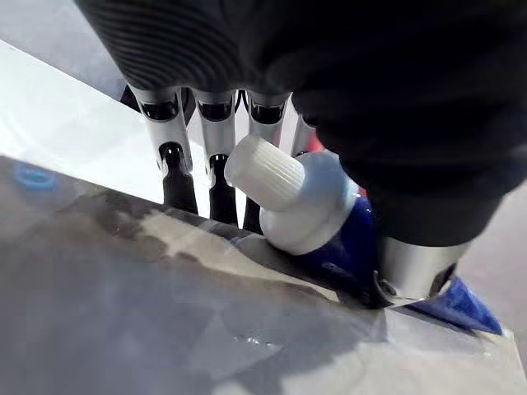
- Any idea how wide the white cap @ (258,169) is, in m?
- 0.019 m.
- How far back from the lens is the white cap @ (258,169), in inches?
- 3.0 in.
